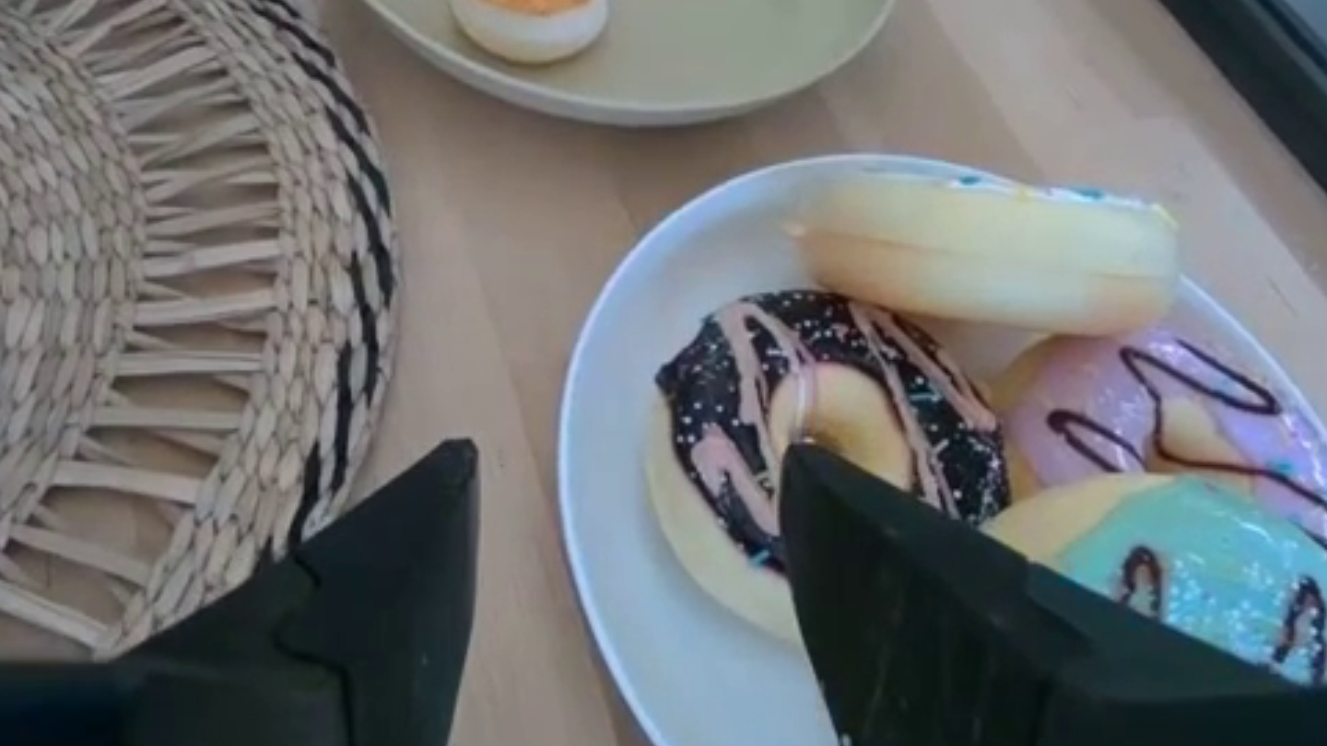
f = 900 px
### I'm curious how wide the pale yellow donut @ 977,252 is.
3.0 centimeters

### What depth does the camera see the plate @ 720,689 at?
18.8 centimeters

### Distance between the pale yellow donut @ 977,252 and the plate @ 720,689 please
10.6 centimeters

